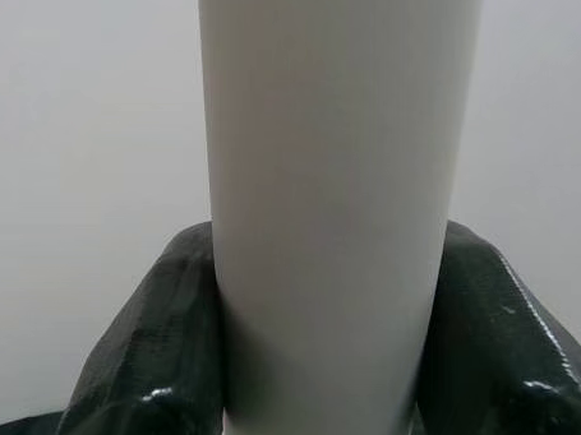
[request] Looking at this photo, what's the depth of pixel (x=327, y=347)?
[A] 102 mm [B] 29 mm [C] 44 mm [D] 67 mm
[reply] D
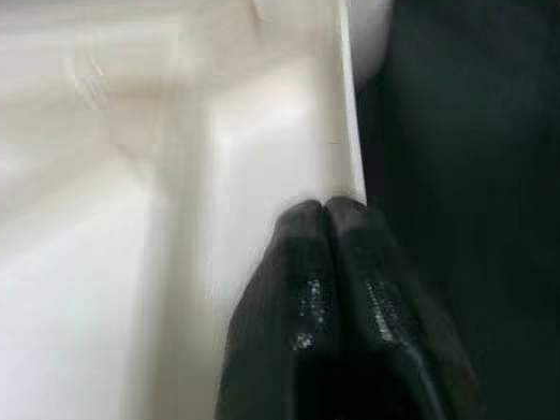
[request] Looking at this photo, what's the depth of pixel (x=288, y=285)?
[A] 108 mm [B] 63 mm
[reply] B
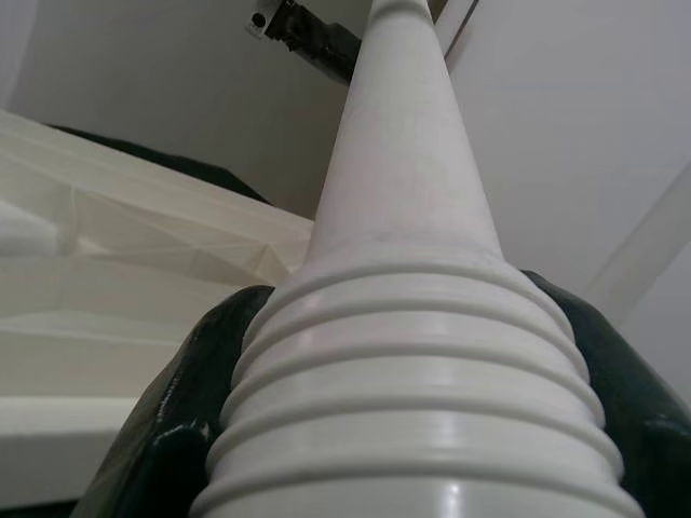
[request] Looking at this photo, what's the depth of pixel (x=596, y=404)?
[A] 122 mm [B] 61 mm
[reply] B
